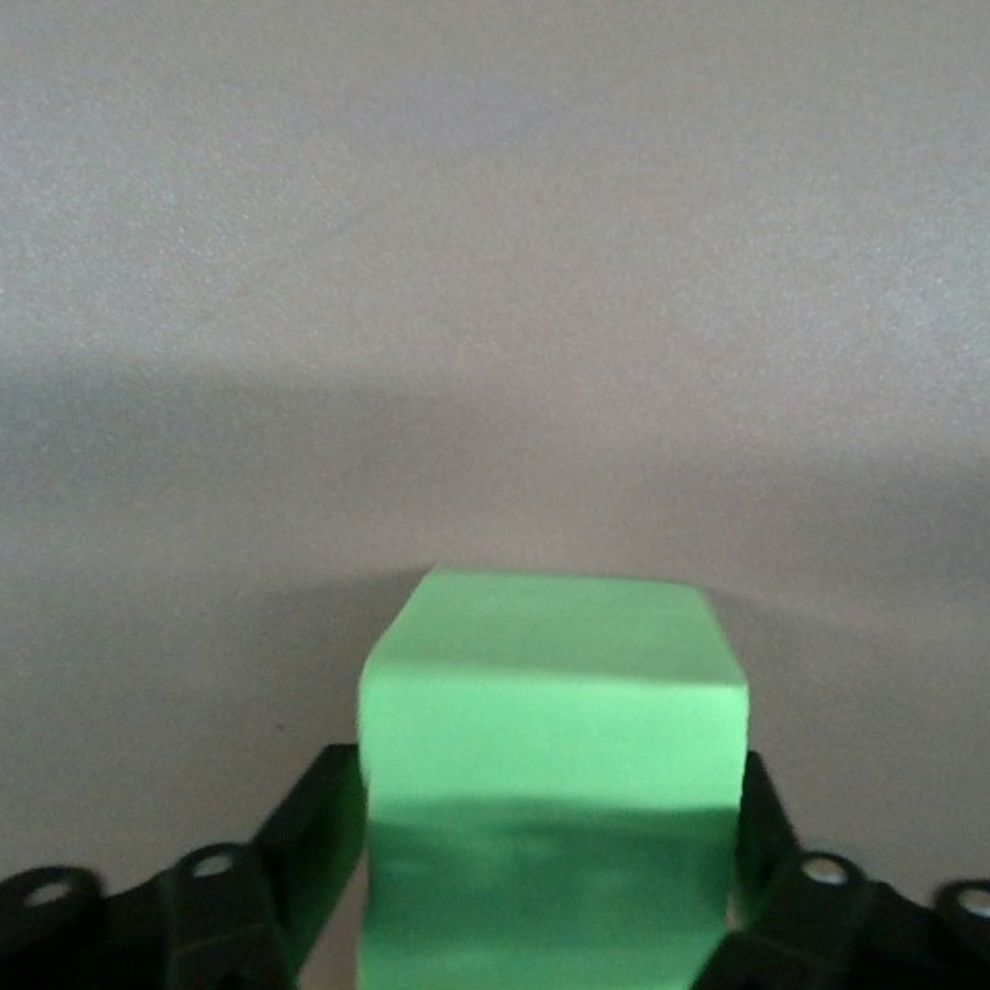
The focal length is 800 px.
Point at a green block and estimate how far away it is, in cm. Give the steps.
Position in the image: (555, 720)
Opposite edges: (368, 780), (739, 780)
Size in the image = 739 - 368 = 371 px
Physical size ≈ 5.8 cm
Depth = focal length · physical size / size in the image = 800 · 5.8 / 371 = 12.5 cm
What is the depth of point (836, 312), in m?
0.17
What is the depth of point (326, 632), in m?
0.18
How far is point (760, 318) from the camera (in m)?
0.17
